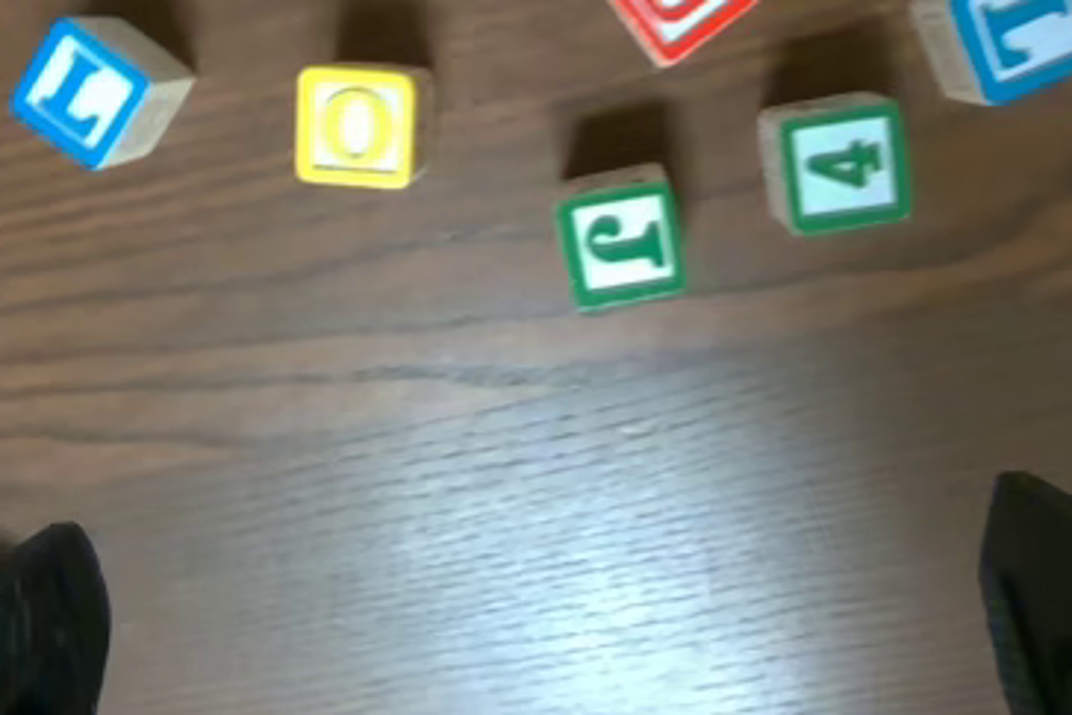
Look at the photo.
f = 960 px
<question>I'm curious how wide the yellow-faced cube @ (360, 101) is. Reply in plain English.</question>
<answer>The true width of the yellow-faced cube @ (360, 101) is 3.3 centimetres.</answer>
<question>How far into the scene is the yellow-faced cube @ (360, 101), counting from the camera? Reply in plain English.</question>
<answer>Looking through the camera, the yellow-faced cube @ (360, 101) is about 24.7 centimetres away.</answer>
